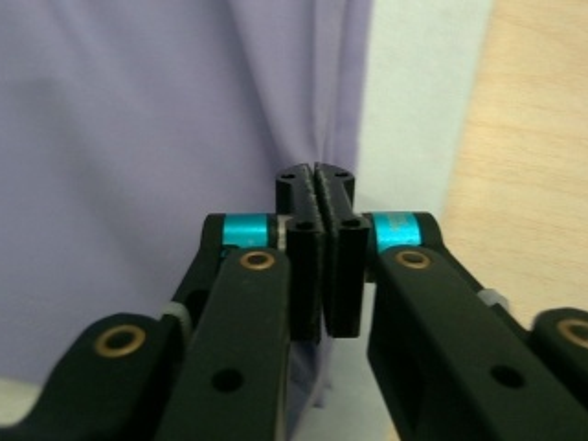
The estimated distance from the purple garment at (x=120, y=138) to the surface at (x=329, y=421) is 11 centimetres.
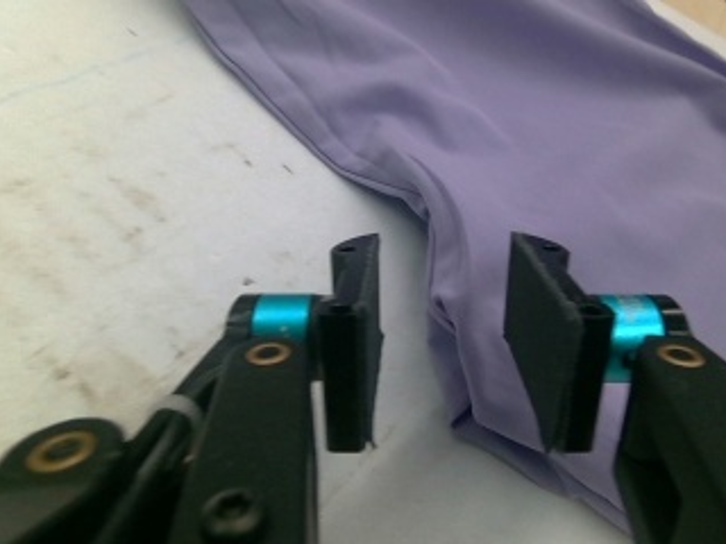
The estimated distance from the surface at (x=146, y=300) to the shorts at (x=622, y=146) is 18 centimetres.
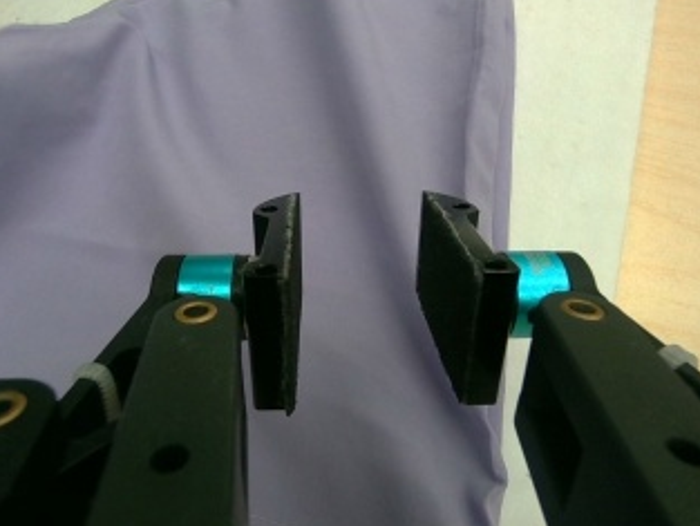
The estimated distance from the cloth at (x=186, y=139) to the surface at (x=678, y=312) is 20 centimetres.
